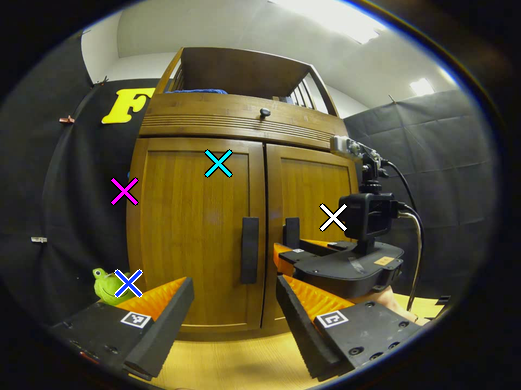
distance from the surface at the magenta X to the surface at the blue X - 48.7cm
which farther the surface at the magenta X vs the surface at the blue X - The surface at the magenta X
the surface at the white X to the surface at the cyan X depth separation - 7.1cm
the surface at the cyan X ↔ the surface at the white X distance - 31.3cm
